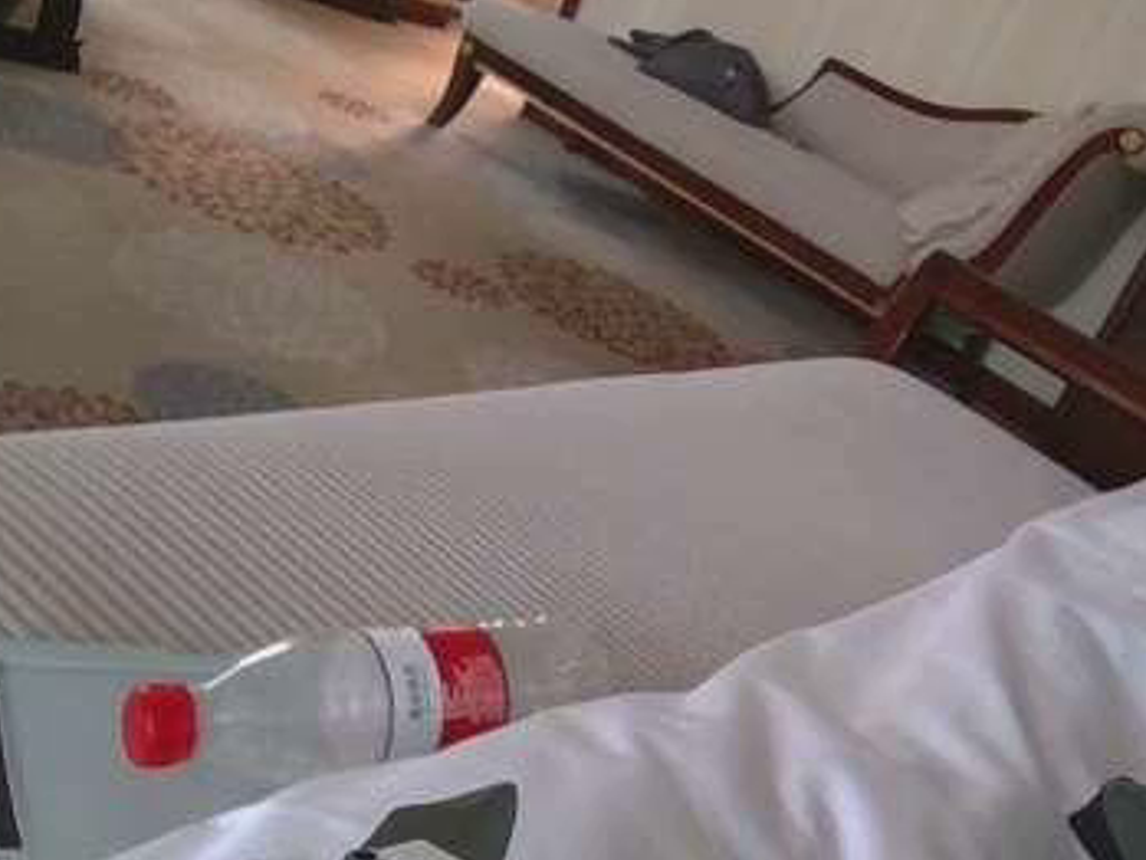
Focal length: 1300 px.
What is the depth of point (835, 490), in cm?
114.2
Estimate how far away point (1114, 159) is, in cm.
273.5
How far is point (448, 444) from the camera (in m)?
0.874
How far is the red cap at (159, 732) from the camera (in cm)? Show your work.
Real size ≈ 3.0 cm
Edge pixels: (159, 684), (159, 766)
Apparent size = 766 - 684 = 82 px
Distance from the camera = focal length · real size / apparent size = 1300 · 3.0 / 82 = 47.6 cm
